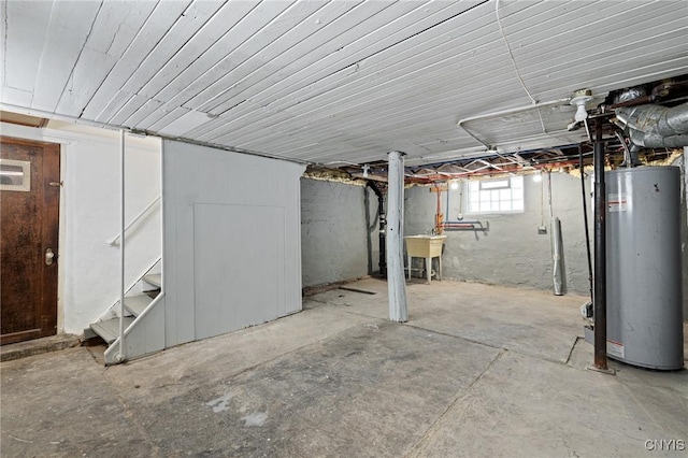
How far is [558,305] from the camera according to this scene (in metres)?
4.68

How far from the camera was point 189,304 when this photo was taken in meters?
3.35

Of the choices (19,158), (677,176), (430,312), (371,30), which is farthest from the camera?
(430,312)

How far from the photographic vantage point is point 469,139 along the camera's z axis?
11.6 ft

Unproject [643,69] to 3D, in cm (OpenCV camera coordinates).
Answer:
(191, -102, 198)

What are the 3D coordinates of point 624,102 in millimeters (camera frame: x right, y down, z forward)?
(2019, -911, 2236)

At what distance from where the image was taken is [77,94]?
223cm

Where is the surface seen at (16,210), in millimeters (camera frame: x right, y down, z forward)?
(-3204, -184, 3035)

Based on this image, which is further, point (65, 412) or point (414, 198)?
point (414, 198)

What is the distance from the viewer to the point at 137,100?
7.79 feet

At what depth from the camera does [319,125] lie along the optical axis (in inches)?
119

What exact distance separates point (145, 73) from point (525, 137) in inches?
143

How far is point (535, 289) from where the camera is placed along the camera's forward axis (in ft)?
18.7

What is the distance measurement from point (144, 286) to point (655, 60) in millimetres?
5010

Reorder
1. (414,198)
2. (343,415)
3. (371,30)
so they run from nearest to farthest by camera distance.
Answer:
(371,30), (343,415), (414,198)

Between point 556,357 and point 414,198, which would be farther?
point 414,198

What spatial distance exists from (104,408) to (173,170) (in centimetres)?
219

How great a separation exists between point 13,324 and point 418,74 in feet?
14.1

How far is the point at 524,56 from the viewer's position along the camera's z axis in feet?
5.90

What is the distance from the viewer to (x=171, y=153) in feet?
10.8

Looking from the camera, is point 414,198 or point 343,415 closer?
point 343,415

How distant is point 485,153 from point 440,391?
125 inches

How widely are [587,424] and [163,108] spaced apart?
12.2 ft
